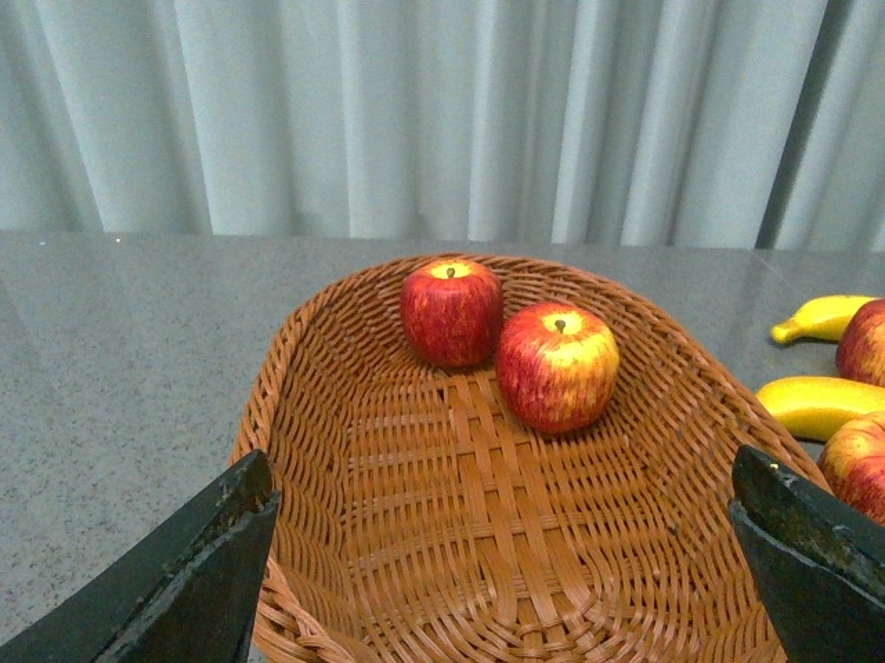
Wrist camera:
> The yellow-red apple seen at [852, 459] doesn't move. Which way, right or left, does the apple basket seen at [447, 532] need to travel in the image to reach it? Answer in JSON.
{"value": "right"}
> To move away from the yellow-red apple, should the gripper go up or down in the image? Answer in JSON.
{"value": "up"}
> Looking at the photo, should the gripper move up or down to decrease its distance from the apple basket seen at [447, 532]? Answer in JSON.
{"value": "down"}
